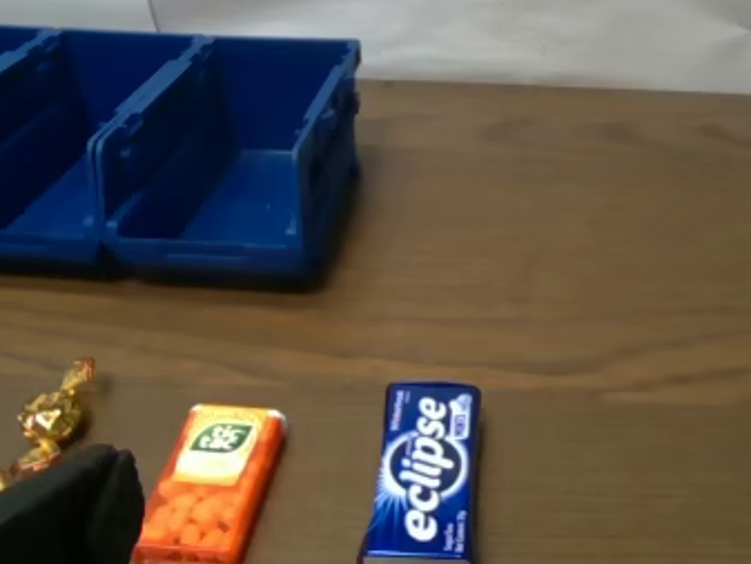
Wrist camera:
- In the wrist cam, what up/down offset separates the end effector's pointing axis from the blue box at x=415, y=553?
- 13.4 cm down
- Alignment to the orange box at x=217, y=471, two components please: lateral and vertical.
- 10.1 cm left and 13.3 cm down
- How far is the blue box at x=415, y=553 displaced sideways from the gripper fingers?
- 2.4 cm left
- How much more must the gripper move forward for its fingers to be level with the blue box at x=415, y=553?
- 8.7 cm
- How far must I push the gripper forward so the fingertips line up with the orange box at x=217, y=471?
- 12.0 cm
